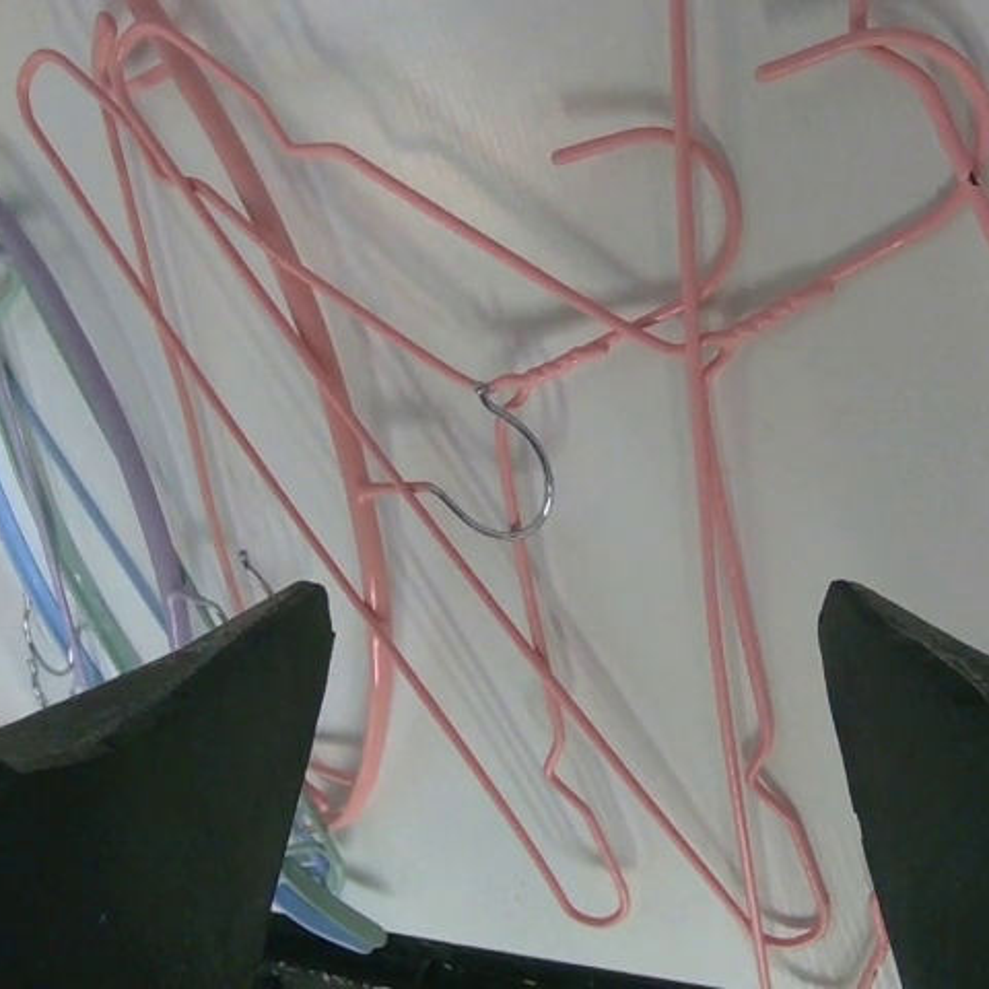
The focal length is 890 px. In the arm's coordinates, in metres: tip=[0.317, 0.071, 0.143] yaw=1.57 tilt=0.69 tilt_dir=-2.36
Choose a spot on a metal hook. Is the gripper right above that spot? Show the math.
Metal hook: pixel (501, 413)
Where the gripper would land: (810, 387)
Error right in the image ≈ -0.106 m
Error up in the image ≈ -0.024 m
Image right, in the arm's axes = (cos(yaw), sin(yaw)) = (cos(1.57), sin(1.57)) = (0.001, 1.000)
Image up, in the arm's axes = (-sin(yaw), cos(yaw)) = (-1.000, 0.001)
Move = error right * image right + error up * image up = -0.106 * (0.001, 1.000) + (-0.024) * (-1.000, 0.001) = (0.024, -0.106) m
Goal = tip + move = (0.317, 0.071) + (0.024, -0.106) = (0.341, -0.035) m
Distance to move = sqrt(0.024^2 + (-0.106)^2) = 0.109 m
Lined up (within 0.02 m)? 0.109 >= 0.02, so no
